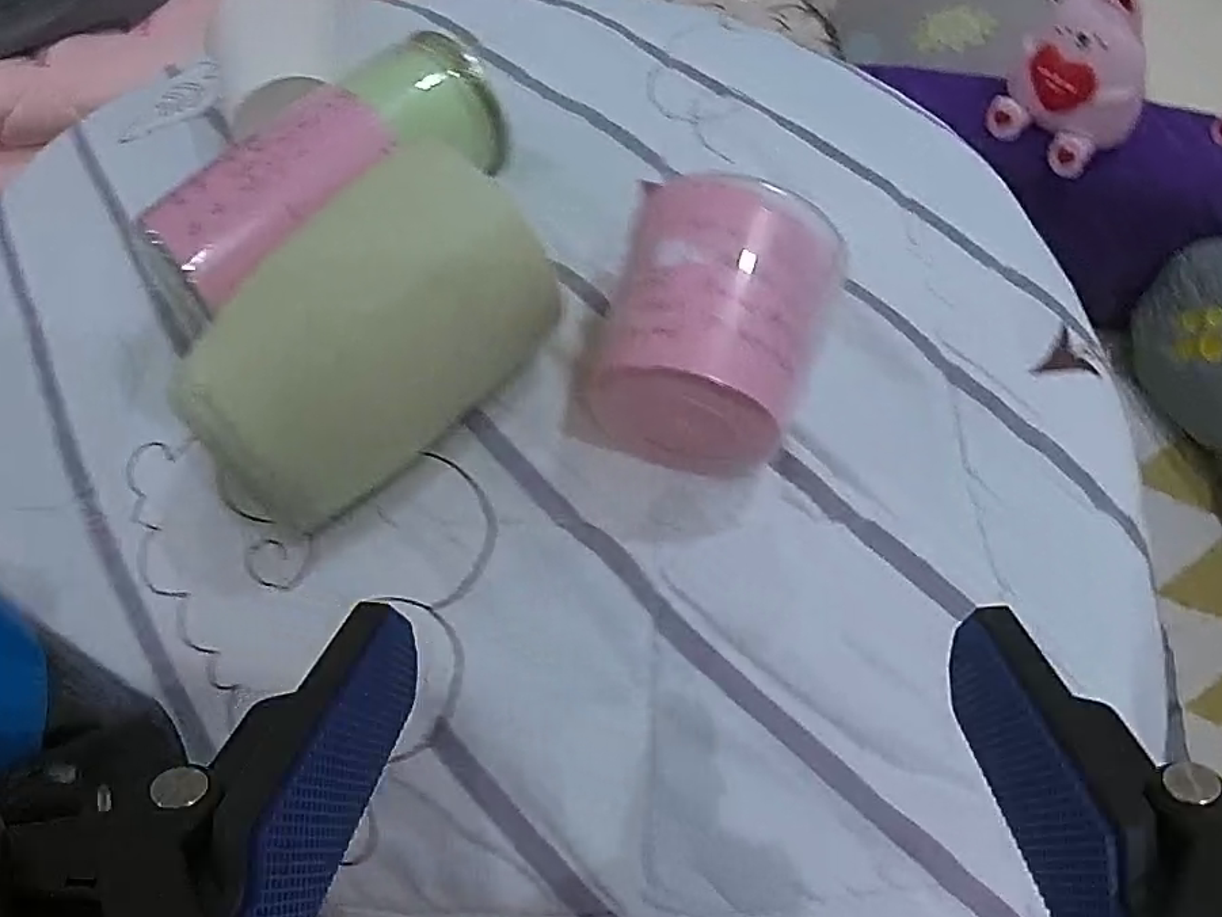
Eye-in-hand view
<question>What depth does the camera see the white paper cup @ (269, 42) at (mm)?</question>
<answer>Measured from the camera, the white paper cup @ (269, 42) is 310mm away.</answer>
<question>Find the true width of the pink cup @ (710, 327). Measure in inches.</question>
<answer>The pink cup @ (710, 327) is roughly 2.3in across.</answer>
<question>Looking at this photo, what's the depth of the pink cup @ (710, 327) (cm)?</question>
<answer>From the viewpoint of this photo, the pink cup @ (710, 327) is 21.8cm away.</answer>
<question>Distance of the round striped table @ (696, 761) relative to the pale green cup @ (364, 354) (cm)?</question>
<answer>The estimated distance from the round striped table @ (696, 761) to the pale green cup @ (364, 354) is 13.4cm.</answer>
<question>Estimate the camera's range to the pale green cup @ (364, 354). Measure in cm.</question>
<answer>Seen from the camera, the pale green cup @ (364, 354) lies at a depth of 20.7cm.</answer>
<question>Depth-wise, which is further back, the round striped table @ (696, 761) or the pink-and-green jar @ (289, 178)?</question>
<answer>Of the round striped table @ (696, 761) and the pink-and-green jar @ (289, 178), the more remote from the camera is the pink-and-green jar.</answer>
